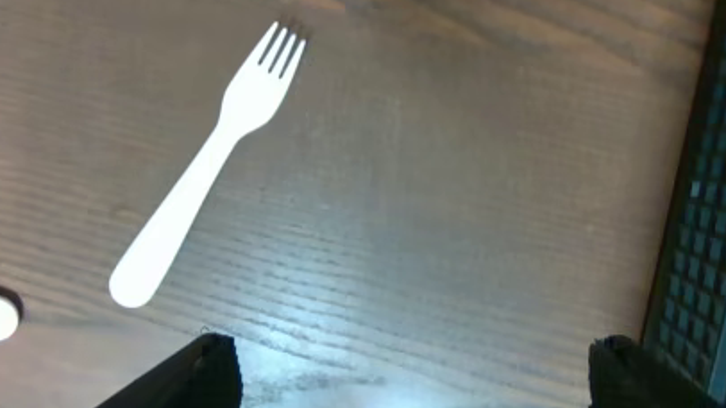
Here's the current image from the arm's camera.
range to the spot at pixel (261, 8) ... 29.0 cm
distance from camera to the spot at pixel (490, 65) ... 29.0 cm
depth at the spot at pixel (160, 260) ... 30.6 cm
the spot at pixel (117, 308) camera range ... 31.3 cm
